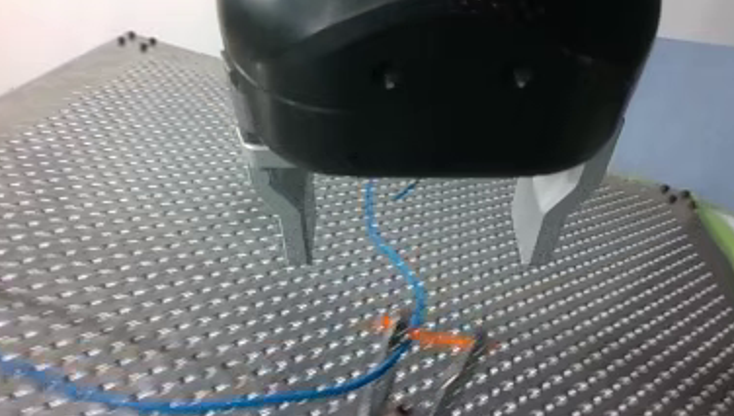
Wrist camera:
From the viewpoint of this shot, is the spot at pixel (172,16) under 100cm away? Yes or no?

Yes

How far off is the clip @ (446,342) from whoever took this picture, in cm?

About 45.0cm from the camera.

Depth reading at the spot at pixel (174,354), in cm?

The depth is 37.8cm.

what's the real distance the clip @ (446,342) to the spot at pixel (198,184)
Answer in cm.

roughly 27.0cm

